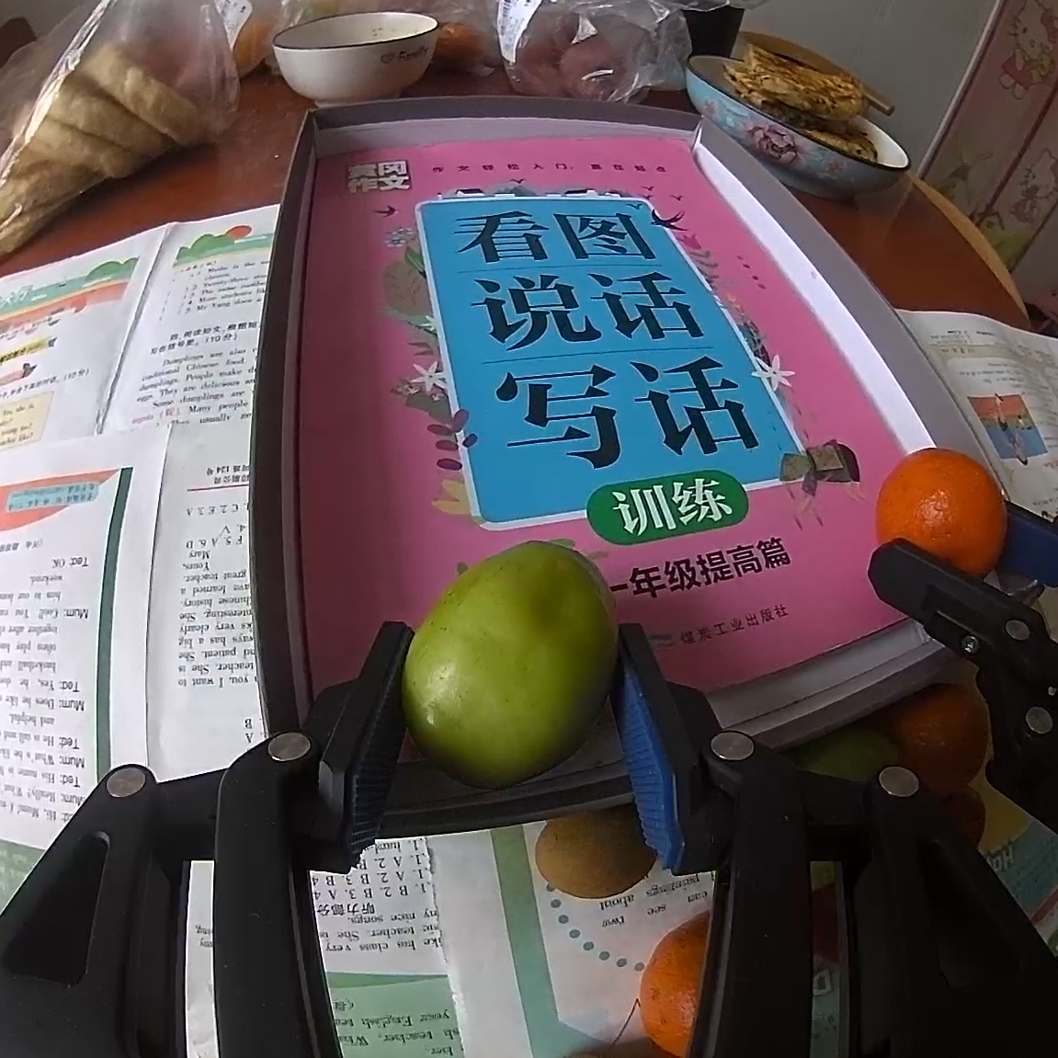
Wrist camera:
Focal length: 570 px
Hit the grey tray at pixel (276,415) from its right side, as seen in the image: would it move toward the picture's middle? no
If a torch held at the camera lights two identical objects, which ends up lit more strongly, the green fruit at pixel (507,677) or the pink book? the green fruit
